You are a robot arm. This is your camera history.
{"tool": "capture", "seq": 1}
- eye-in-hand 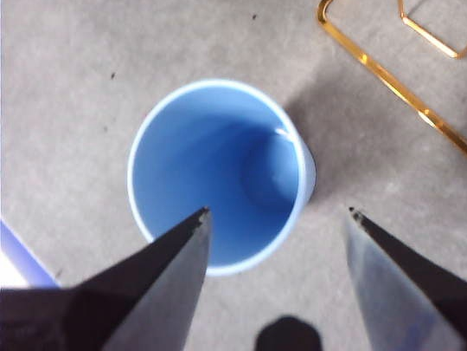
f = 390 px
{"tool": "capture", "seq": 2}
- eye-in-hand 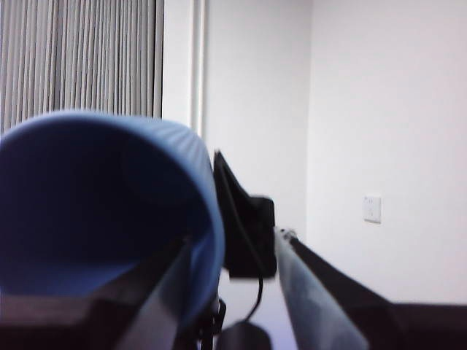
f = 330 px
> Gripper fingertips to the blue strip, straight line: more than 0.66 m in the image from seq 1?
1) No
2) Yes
1) No
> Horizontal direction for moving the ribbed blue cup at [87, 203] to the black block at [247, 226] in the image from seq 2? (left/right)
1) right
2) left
1) right
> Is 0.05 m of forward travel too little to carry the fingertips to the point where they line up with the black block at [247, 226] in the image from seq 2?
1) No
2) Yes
2) Yes
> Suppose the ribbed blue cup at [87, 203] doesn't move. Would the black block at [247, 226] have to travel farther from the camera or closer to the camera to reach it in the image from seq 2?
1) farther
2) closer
2) closer
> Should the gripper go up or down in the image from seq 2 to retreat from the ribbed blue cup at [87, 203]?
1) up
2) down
2) down
